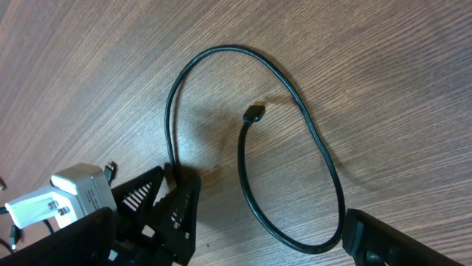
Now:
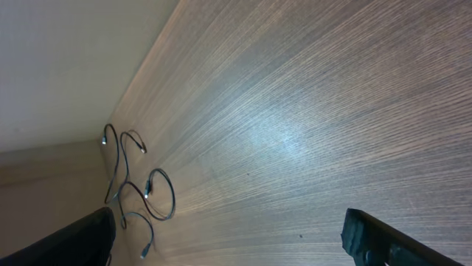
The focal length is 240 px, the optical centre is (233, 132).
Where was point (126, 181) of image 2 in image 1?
out of view
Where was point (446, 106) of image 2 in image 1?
[313, 86]
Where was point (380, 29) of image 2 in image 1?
[248, 14]
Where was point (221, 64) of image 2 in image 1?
[88, 63]
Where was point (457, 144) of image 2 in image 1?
[327, 121]
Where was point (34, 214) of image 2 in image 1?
out of view
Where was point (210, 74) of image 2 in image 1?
[77, 77]
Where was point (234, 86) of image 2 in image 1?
[108, 88]
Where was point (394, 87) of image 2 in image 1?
[269, 72]
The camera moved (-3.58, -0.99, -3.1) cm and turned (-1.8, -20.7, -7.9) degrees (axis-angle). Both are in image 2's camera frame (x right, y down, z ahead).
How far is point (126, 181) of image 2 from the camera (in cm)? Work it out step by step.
Match in image 1: out of view, so can't triangulate
Depth by eye ≈ 79.8 cm
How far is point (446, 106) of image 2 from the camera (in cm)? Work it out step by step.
Match in image 1: (313, 86)
Lens distortion: small
Corrected for the turn = (313, 86) rotated by (1.8, 20.7, 7.9) degrees = (437, 88)
Shift in y = 88 - 106 = -18 px
Pixels from centre = 88 - 132 = -44 px
Depth = (focal length × move down - pixels from centre × move ahead) / shift = (240 × (-0.99) - (-44) × (-3.1)) / (-18) = (-237.6 - 136.4) / (-18) = -374 / (-18) = 20.8 cm
